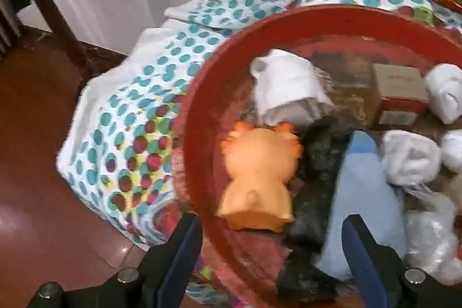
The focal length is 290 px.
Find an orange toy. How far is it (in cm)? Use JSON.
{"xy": [258, 156], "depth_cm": 19.5}
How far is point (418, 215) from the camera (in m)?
0.170
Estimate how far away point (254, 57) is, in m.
0.292
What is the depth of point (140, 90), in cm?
45.5
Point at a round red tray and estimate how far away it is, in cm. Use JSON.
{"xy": [342, 40], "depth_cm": 31.4}
